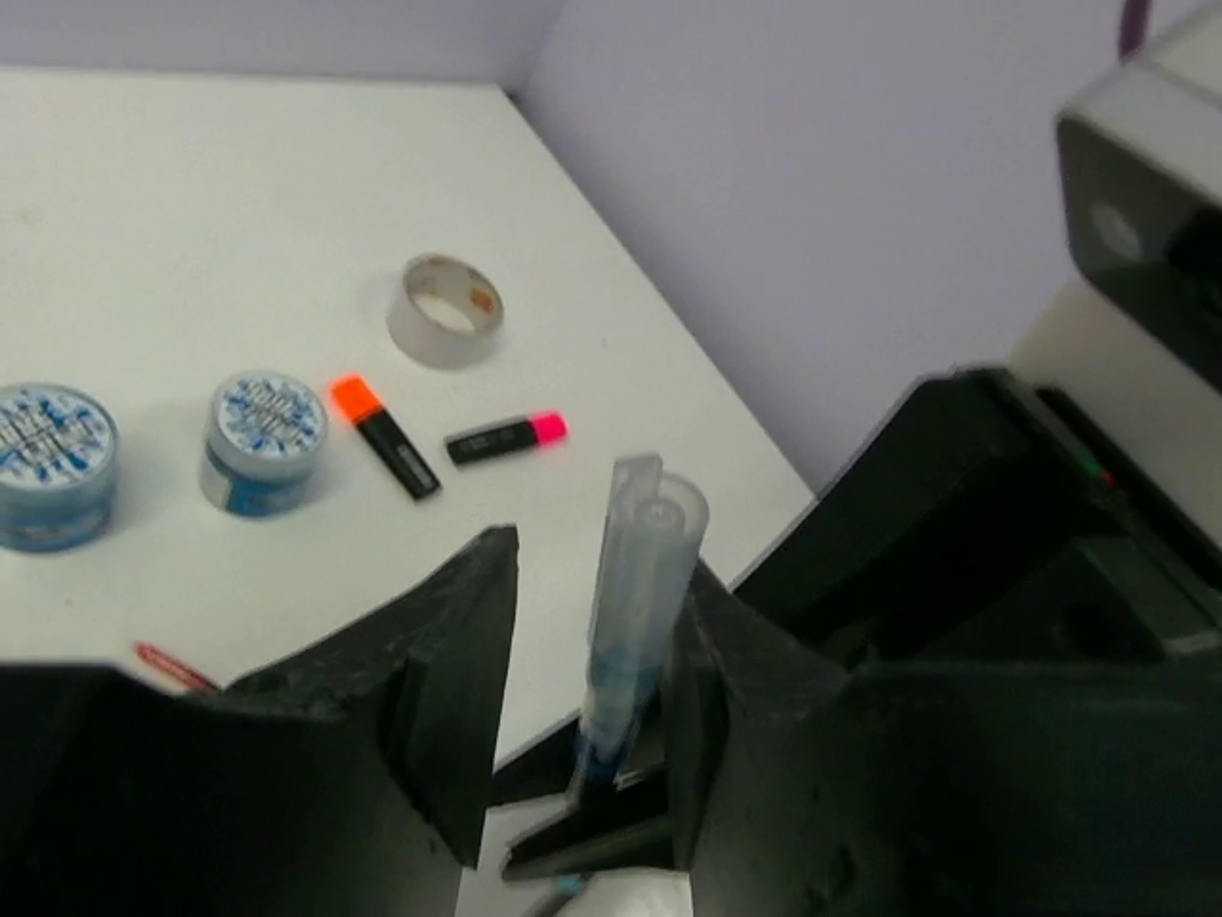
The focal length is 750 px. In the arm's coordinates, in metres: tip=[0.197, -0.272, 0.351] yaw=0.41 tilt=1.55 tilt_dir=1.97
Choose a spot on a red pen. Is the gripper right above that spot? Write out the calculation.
Red pen: at (146, 650)
Where the gripper would land: (261, 849)
Gap right in the picture ≈ -0.085 m
Gap up in the picture ≈ 0.087 m
Picture right, in the arm's axes = (cos(yaw), sin(yaw)) = (cos(0.41), sin(0.41)) = (0.917, 0.399)
Picture up, in the arm's axes = (-sin(yaw), cos(yaw)) = (-0.399, 0.917)
Move = gap right × picture right + gap up × picture up = -0.085 × (0.917, 0.399) + 0.087 × (-0.399, 0.917) = (-0.113, 0.046) m
Goal = tip + move = (0.197, -0.272) + (-0.113, 0.046) = (0.084, -0.226) m
Length of the move = √((-0.113)² + 0.046²) = 0.122 m
Lined up (within 0.02 m)? 0.122 ≥ 0.02, so no
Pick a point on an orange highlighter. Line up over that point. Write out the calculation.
Orange highlighter: at (354, 396)
Where the gripper would land: (261, 849)
Gap right in the picture ≈ -0.021 m, ignoring height (the point only appears right of the landing spot because of the viewpoint)
Gap up in the picture ≈ 0.292 m
Picture right, in the arm's axes = (cos(yaw), sin(yaw)) = (cos(0.41), sin(0.41)) = (0.917, 0.399)
Picture up, in the arm's axes = (-sin(yaw), cos(yaw)) = (-0.399, 0.917)
Move = gap right × picture right + gap up × picture up = -0.021 × (0.917, 0.399) + 0.292 × (-0.399, 0.917) = (-0.136, 0.259) m
Goal = tip + move = (0.197, -0.272) + (-0.136, 0.259) = (0.061, -0.013) m
Length of the move = √((-0.136)² + 0.259²) = 0.293 m
Lined up already (within 0.02 m)? 0.293 ≥ 0.02, so no
